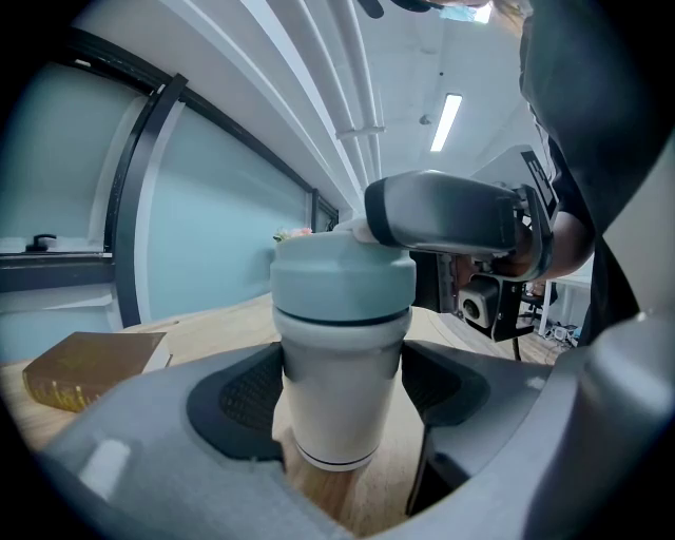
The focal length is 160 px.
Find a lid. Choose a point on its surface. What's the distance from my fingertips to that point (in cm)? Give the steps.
Where the fingertips would meet: at (351, 341), depth ≈ 11.0 cm
Lid: at (327, 276), depth ≈ 6.1 cm
Forward = object depth − fingertip depth = 6.1 − 11.0 = -4.9 cm
Right of the fingertips ≈ -1.3 cm
Down from the fingertips ≈ -5.0 cm
Total distance = √(forward² + right² + down²) = √((-4.9)² + (-1.3)² + (-5.0)²) = 7.1 cm
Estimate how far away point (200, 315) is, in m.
0.394
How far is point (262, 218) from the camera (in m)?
1.145
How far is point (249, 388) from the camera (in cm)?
5.3
